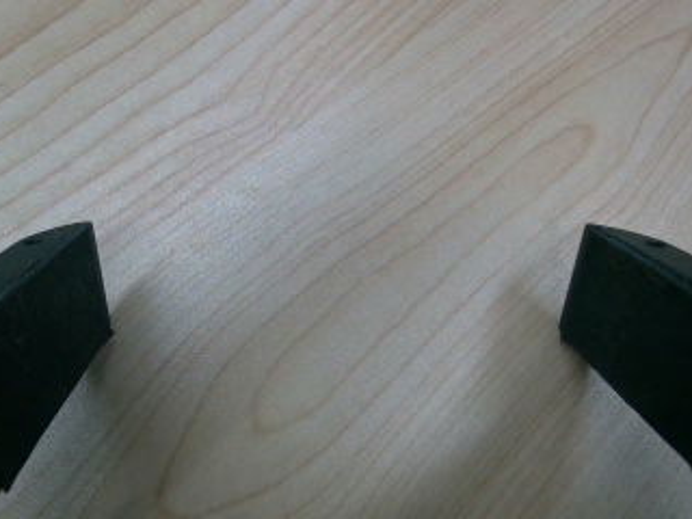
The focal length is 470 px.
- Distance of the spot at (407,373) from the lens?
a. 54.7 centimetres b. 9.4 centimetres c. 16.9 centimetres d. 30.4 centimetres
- b
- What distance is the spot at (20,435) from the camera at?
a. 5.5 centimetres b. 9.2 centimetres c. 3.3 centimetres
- a
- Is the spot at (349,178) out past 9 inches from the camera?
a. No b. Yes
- a
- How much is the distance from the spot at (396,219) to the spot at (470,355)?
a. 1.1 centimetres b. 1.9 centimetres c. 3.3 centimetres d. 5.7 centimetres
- c
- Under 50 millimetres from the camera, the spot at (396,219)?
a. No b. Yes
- a
